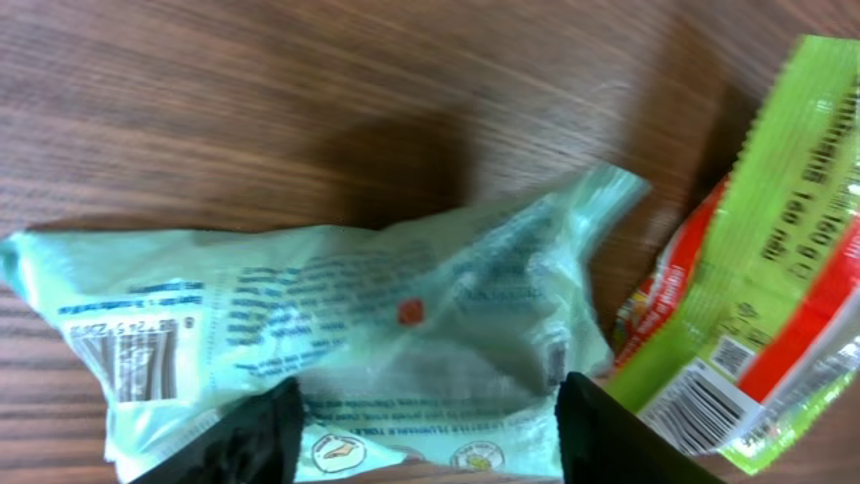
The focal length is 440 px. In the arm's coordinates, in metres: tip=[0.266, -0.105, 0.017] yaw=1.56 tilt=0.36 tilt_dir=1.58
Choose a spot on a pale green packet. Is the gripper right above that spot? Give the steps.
Pale green packet: pixel (422, 316)
Spot straight below the gripper: (426, 397)
Offset right in the image: about -0.001 m
Offset up in the image: about 0.021 m
Image right, in the arm's axes = (cos(yaw), sin(yaw)) = (cos(1.56), sin(1.56)) = (0.011, 1.000)
Image up, in the arm's axes = (-sin(yaw), cos(yaw)) = (-1.000, 0.011)
Move = offset right * image right + offset up * image up = -0.001 * (0.011, 1.000) + 0.021 * (-1.000, 0.011) = (-0.021, -0.001) m
Target = tip + move = (0.266, -0.105) + (-0.021, -0.001) = (0.245, -0.106) m
Distance to move = sqrt((-0.021)^2 + (-0.001)^2) = 0.021 m
Lined up (within 0.02 m)? 0.021 >= 0.02, so no
